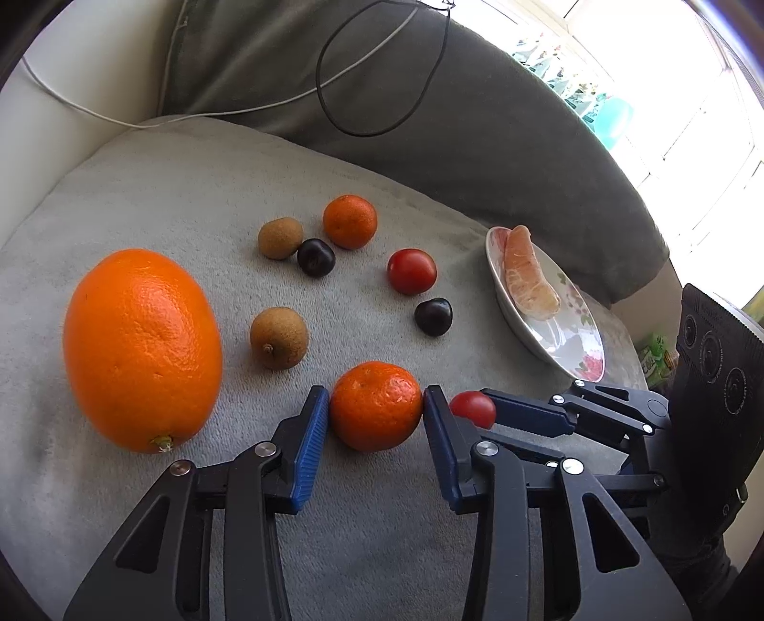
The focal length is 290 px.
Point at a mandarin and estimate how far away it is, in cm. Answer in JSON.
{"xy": [375, 405], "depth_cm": 10.9}
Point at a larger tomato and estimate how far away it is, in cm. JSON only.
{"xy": [411, 270], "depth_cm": 18.2}
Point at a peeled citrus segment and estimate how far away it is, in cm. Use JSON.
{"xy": [528, 282], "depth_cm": 23.9}
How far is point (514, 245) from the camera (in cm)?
26.1
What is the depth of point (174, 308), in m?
0.073
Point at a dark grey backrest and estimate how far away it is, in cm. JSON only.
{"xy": [478, 124], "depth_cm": 24.8}
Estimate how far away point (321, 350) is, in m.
0.146
